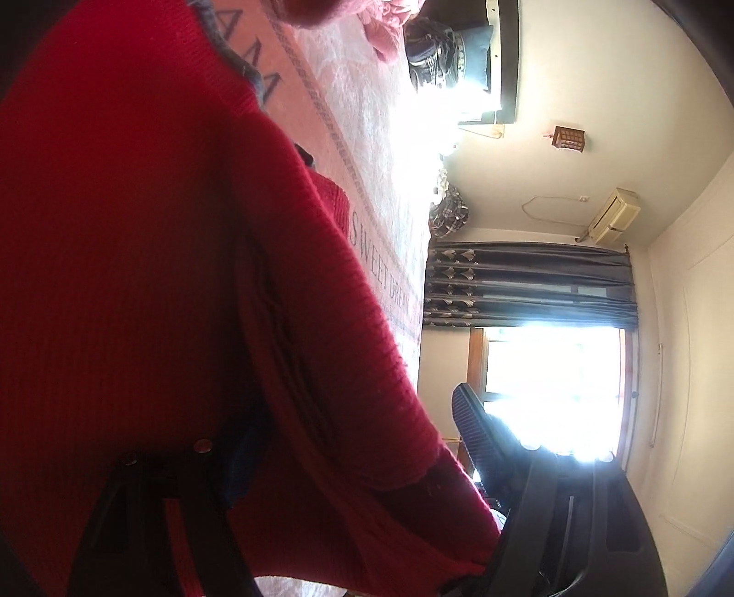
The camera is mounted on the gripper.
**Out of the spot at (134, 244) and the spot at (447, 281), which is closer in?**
The spot at (134, 244)

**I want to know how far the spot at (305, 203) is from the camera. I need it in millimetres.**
About 92 mm

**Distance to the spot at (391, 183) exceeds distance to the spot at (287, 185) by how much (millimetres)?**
About 396 mm

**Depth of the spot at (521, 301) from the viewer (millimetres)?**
About 2466 mm

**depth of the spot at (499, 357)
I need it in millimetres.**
About 2498 mm

